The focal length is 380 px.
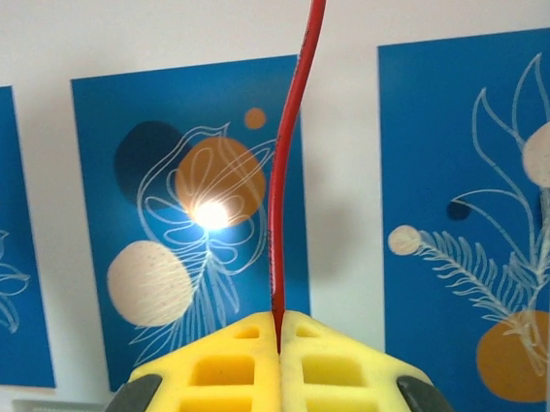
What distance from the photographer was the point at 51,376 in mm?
794

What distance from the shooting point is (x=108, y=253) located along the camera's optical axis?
72.2 cm

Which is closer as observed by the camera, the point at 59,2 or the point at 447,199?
the point at 447,199

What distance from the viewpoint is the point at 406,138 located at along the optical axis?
1.948 feet

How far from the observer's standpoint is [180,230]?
2.256ft

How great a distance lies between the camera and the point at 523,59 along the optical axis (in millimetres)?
547

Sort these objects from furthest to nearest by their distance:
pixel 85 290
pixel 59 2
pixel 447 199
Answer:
1. pixel 85 290
2. pixel 59 2
3. pixel 447 199

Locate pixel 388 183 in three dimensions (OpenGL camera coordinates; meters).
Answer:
(0.181, 0.036, -0.610)

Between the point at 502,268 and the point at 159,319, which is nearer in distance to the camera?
the point at 502,268

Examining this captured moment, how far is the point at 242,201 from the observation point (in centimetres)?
65.8

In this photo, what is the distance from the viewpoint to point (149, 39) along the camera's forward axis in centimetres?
64.2

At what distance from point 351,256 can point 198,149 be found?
1.044ft

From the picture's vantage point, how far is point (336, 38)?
23.20 inches

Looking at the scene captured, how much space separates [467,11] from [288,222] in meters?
0.42

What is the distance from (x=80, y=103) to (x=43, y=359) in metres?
0.53

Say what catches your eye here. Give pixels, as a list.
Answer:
- red wire (277, 256)

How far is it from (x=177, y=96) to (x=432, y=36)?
41.7 cm

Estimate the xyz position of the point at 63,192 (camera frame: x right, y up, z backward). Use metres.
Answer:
(-0.402, 0.026, -0.718)
